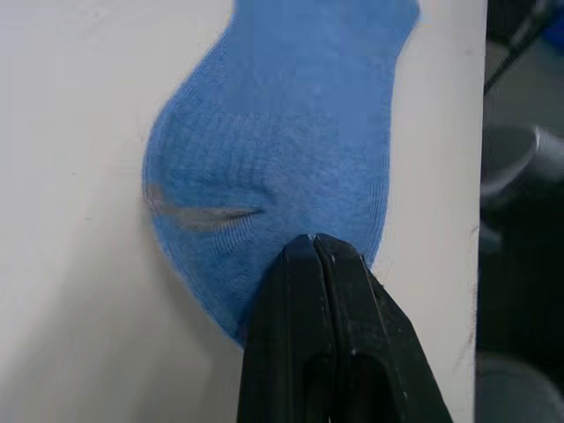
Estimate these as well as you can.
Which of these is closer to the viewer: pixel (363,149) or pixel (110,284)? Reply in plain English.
pixel (110,284)
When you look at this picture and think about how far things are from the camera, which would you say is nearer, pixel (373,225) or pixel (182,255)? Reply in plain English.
pixel (182,255)
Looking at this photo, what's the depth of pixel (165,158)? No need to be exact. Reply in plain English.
It's roughly 4 inches from the lens.
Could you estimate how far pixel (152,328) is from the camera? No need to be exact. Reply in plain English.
Pixel (152,328) sits about 4 inches away.
